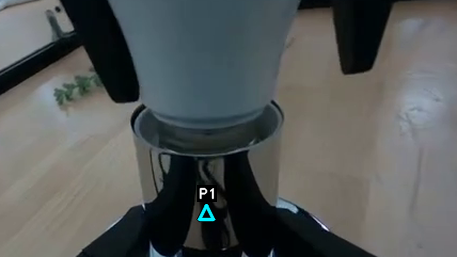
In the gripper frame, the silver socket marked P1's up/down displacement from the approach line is 1.7 cm up.
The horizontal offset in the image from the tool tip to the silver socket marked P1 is 0.4 cm left.
